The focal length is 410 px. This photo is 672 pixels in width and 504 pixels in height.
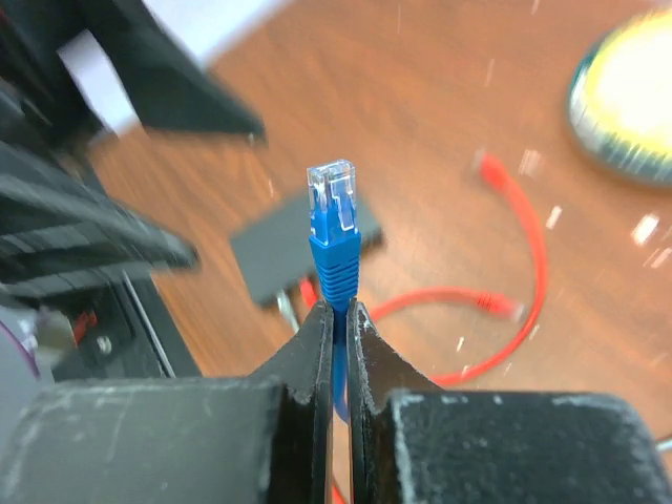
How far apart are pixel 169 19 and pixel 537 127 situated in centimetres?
56.9

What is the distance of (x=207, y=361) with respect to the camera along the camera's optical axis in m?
0.465

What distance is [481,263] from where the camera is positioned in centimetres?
42.0

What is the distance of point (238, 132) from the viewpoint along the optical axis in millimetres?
223

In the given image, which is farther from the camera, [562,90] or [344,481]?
[562,90]

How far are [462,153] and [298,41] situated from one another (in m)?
0.340

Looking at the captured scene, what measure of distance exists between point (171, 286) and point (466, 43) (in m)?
0.496

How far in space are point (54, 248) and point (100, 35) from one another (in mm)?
110

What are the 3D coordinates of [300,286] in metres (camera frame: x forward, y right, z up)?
(0.451, -0.047, -0.030)

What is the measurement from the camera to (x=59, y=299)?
48.4 centimetres

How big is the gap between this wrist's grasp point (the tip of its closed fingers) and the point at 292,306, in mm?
314

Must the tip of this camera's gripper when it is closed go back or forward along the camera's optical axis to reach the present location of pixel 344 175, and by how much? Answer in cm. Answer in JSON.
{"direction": "back", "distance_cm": 3.9}

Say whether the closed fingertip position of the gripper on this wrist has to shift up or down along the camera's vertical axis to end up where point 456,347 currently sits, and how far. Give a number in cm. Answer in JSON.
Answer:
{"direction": "down", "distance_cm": 6.7}

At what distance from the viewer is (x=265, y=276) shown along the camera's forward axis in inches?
18.00

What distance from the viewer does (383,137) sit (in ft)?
1.698

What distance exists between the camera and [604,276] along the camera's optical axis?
1.253 ft

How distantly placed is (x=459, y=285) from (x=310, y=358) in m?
0.350

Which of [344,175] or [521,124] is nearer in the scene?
[344,175]

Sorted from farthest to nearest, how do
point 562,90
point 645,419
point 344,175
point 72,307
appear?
point 72,307 > point 562,90 > point 645,419 > point 344,175

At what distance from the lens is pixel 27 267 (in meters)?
0.167

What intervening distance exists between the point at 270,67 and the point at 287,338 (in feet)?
1.398

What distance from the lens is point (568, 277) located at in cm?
39.0

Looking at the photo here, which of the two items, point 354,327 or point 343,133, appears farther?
point 343,133

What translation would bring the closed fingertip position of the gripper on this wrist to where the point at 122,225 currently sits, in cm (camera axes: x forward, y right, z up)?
(0.2, -8.0, 3.0)

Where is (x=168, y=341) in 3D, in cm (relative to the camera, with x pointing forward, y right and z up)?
(49.1, -21.0, -10.0)

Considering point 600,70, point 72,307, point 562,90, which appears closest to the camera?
point 600,70

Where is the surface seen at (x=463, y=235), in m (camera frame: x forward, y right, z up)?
(0.437, 0.126, 0.024)
